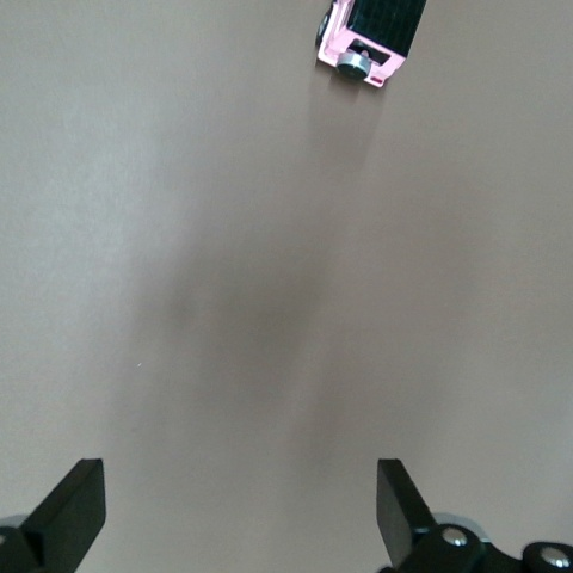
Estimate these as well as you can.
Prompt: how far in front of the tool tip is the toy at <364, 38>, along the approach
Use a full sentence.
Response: The remaining forward travel before the fingers are even with the toy at <364, 38> is 126 millimeters.

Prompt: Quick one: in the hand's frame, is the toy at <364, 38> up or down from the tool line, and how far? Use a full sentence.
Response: The up/down move of the end effector in its own frame that lines it up with the toy at <364, 38> is 202 millimeters up.

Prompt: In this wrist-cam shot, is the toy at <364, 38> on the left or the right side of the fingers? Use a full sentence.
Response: The side of the gripper that the toy at <364, 38> is on is the right.

